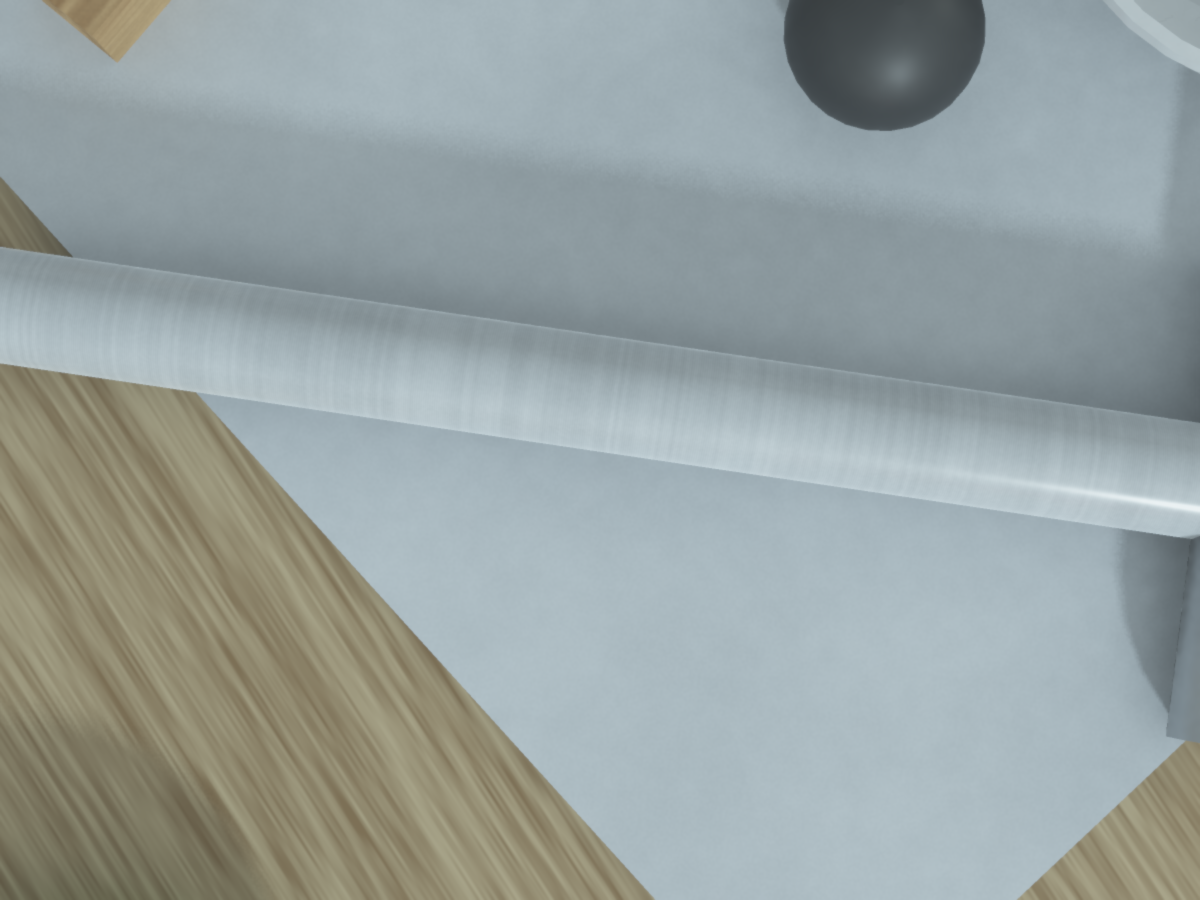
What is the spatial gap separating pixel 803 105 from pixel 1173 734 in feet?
0.522

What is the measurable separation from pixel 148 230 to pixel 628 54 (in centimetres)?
11.5

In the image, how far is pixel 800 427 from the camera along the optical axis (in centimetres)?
41.1

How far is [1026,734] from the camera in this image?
1.415ft

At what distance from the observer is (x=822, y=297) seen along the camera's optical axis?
0.438m

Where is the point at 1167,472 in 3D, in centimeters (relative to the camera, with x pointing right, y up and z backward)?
(11.8, -0.5, -41.0)

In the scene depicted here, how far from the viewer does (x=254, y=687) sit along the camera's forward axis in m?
0.435

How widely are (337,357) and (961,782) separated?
0.538 ft

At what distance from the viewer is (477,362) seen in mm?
412

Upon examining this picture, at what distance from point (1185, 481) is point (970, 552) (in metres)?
0.050

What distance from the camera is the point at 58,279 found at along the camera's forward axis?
1.361ft

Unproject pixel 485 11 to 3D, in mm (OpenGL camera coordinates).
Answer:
(-26, 99, -443)

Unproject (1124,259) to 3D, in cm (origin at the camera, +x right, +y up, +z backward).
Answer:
(11.7, 4.3, -43.9)

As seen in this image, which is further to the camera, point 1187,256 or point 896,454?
point 1187,256

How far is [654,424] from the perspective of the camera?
41.2 cm

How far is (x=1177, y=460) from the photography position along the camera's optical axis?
41.0 cm

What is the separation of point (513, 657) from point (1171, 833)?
150 millimetres

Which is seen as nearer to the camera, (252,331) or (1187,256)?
(252,331)

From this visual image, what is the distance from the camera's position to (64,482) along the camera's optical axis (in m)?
0.438

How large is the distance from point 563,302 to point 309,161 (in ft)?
0.214
